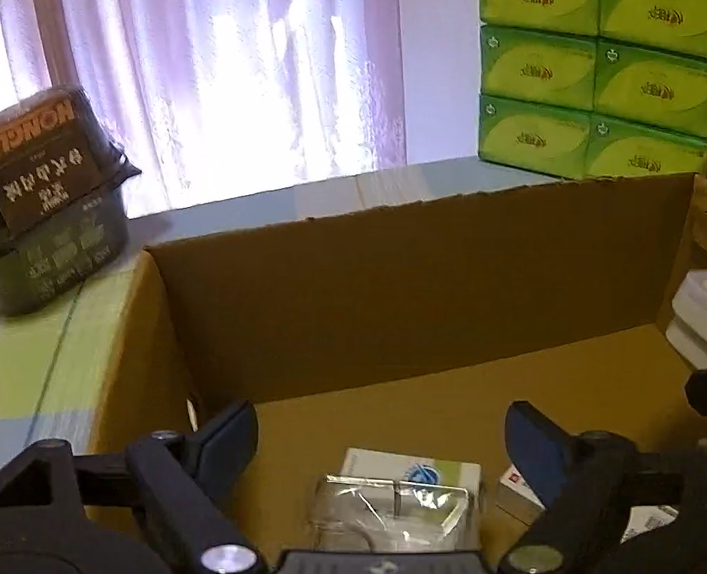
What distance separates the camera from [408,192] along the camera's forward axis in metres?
0.55

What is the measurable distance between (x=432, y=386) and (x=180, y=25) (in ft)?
3.62

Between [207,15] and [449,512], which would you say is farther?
[207,15]

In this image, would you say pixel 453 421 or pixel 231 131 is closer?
pixel 453 421

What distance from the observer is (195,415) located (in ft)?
0.93

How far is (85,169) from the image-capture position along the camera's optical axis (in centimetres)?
41.4

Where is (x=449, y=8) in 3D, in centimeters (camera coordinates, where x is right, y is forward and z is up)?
(18.0, 89.3, 54.0)

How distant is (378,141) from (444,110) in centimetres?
37.2

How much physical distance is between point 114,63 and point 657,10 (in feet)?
3.65

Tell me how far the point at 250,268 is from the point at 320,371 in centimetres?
8.5

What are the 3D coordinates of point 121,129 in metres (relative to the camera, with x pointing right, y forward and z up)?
(-0.566, 1.136, 0.378)

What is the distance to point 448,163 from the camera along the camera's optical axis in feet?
1.97

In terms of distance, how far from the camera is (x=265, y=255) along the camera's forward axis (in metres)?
0.26

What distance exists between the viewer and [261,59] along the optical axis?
118.1 cm

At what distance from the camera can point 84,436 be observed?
314 millimetres

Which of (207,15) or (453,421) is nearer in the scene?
(453,421)

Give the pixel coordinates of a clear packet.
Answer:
(395, 512)

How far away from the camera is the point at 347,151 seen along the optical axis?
4.654ft
